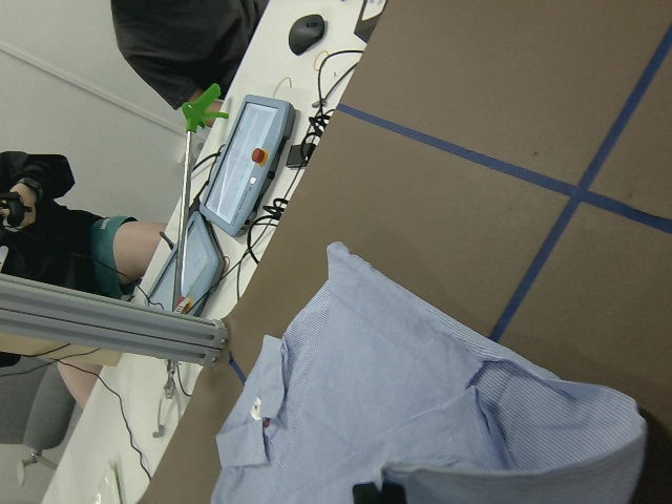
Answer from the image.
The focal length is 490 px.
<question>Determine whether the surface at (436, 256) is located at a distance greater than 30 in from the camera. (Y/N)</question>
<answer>N</answer>
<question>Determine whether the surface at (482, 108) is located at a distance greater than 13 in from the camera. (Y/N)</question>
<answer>Y</answer>
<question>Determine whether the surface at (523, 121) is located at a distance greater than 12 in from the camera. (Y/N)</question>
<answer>Y</answer>
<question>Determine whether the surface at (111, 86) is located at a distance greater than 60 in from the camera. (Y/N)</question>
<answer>Y</answer>
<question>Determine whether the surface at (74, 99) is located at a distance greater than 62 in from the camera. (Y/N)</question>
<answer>Y</answer>
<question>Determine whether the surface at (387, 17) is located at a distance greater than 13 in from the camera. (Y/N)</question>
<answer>Y</answer>
